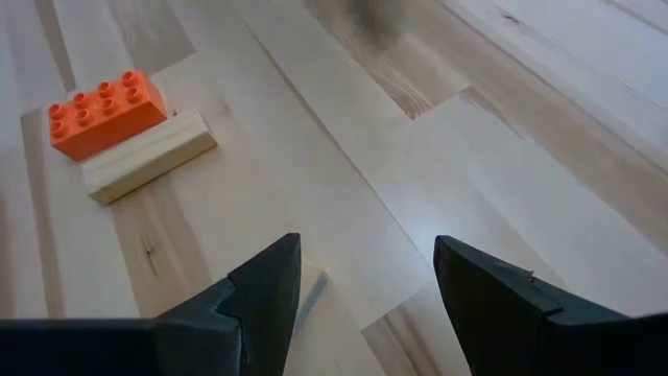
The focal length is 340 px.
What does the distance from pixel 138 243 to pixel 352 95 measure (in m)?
0.150

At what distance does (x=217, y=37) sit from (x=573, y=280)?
10.67 inches

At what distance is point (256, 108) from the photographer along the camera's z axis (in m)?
0.217

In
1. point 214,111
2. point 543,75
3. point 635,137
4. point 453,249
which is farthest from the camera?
point 214,111

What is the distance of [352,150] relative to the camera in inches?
7.58

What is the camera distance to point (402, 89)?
8.17 inches

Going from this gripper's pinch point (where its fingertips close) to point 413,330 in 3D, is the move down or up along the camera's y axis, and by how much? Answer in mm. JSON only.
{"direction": "down", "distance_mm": 43}

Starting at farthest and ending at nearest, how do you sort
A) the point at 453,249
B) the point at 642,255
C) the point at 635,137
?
the point at 635,137, the point at 642,255, the point at 453,249

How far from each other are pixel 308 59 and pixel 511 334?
21.1 centimetres

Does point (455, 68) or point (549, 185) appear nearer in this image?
point (549, 185)

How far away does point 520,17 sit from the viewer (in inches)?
8.73

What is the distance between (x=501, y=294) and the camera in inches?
2.66

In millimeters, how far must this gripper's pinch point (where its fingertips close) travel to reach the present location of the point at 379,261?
56

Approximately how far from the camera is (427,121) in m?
0.194

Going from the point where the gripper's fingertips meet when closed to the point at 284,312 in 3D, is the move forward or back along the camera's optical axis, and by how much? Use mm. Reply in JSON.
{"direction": "back", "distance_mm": 23}

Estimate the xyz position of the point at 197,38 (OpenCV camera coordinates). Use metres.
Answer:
(-0.109, -0.117, 0.257)

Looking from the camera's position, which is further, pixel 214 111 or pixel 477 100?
pixel 214 111

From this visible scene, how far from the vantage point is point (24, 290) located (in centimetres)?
18.0

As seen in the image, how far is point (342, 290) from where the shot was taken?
15.9cm

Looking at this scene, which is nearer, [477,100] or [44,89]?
[477,100]

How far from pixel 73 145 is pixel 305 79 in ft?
0.489

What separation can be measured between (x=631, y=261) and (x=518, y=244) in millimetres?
47

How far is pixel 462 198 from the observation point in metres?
0.171

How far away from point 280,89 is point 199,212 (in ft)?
0.308

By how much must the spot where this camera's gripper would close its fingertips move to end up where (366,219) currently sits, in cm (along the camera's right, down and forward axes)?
(0.3, -0.3, 6.4)

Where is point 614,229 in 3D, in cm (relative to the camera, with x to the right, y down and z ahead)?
(12.6, 1.8, 15.4)

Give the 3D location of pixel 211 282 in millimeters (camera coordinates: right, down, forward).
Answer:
(-64, 46, 169)
